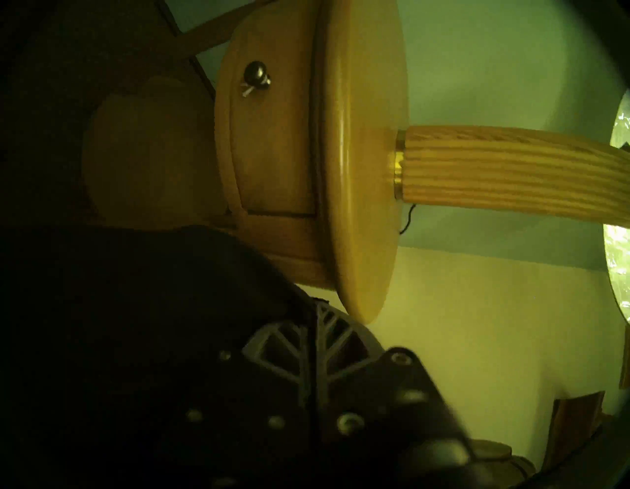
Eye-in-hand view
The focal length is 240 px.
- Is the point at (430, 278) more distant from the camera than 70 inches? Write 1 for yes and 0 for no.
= 0
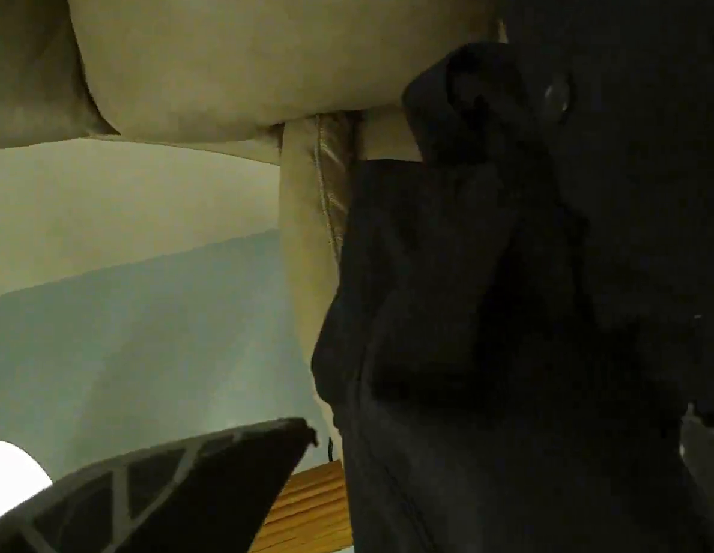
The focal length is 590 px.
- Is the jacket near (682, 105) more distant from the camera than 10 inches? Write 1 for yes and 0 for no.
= 0
